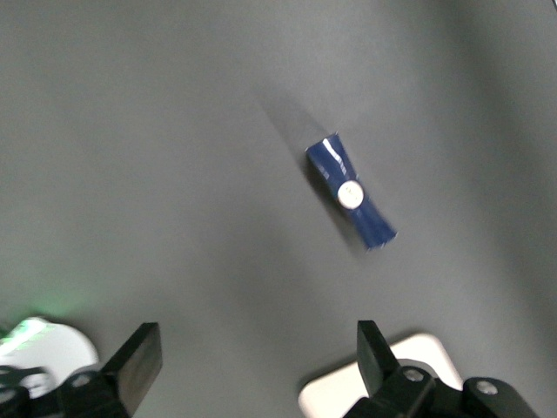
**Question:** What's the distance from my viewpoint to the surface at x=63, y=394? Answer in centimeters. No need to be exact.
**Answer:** 10 centimeters

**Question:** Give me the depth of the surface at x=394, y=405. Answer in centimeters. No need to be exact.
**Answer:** 9 centimeters

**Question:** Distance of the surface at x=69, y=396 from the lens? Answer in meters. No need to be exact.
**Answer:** 0.10 meters

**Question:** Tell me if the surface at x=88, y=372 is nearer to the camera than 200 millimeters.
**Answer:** Yes

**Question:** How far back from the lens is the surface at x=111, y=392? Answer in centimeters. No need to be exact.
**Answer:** 10 centimeters

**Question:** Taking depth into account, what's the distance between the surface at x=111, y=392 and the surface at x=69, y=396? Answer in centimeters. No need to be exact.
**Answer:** 1 centimeter

